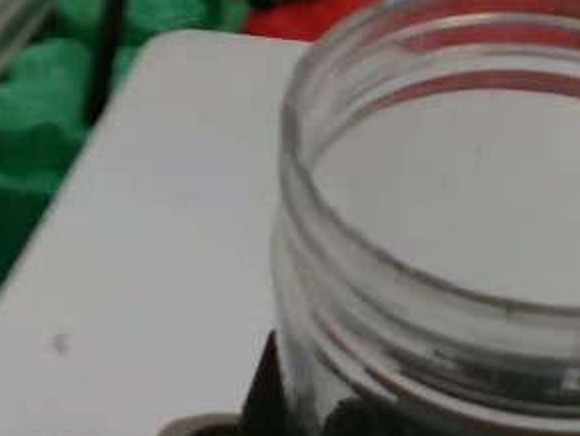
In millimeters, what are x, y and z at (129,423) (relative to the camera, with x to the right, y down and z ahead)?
(-69, 87, 517)

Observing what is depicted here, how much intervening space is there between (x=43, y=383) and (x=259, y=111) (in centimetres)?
24.3

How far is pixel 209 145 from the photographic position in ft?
2.249

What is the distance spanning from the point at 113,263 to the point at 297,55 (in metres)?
0.226

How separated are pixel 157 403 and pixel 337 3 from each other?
1.574 feet

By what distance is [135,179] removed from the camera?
0.658 metres

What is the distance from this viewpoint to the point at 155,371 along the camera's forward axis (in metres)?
0.542

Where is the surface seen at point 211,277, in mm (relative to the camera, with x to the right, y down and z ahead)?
(-39, 29, 595)

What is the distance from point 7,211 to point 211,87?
187mm

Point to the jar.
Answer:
(551,237)

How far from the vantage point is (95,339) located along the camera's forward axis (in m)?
0.557

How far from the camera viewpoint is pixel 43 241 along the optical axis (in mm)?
614

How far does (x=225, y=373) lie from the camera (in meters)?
0.542

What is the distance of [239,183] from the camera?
0.656 metres

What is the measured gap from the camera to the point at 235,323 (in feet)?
1.863
